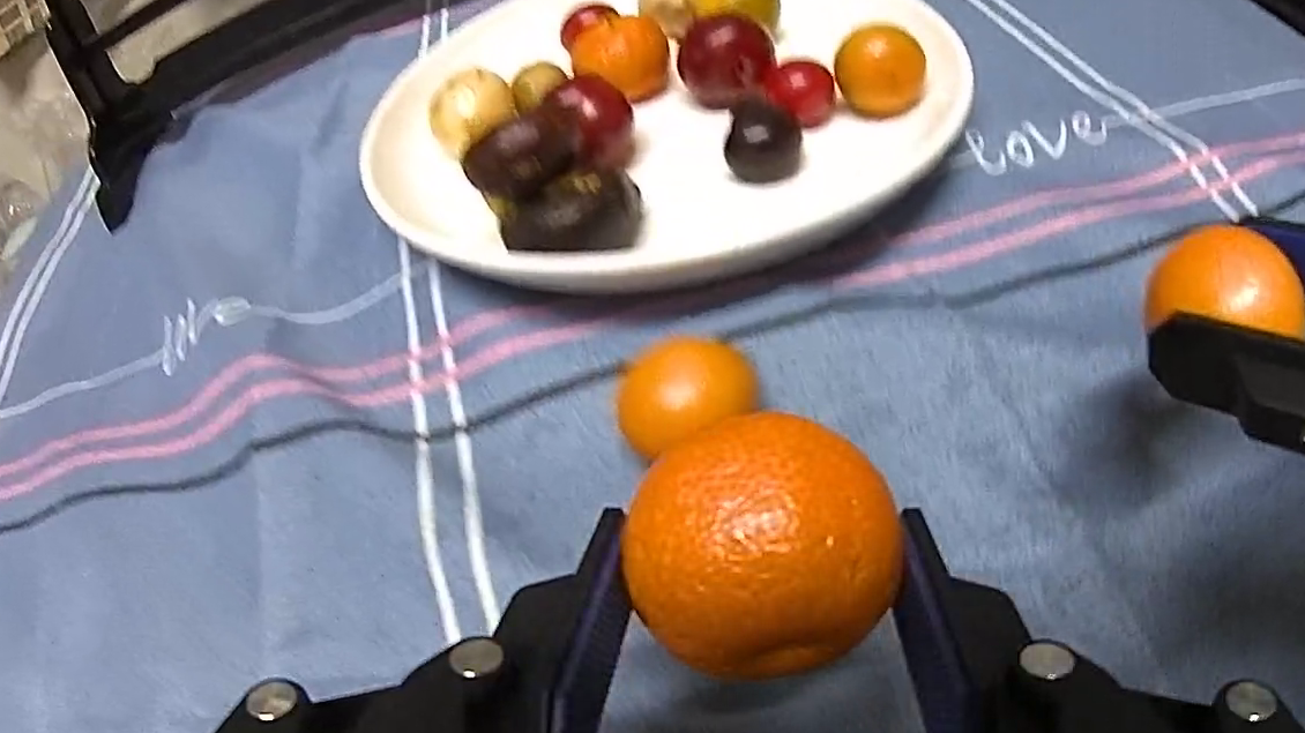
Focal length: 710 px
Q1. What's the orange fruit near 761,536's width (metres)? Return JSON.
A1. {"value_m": 0.042}

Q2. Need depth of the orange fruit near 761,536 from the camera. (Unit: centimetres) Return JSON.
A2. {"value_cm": 9.6}

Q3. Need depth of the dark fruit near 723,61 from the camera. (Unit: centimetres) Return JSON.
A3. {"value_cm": 27.2}

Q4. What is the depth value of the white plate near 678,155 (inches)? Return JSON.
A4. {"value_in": 10.8}

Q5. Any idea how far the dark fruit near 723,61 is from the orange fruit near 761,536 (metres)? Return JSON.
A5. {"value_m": 0.226}

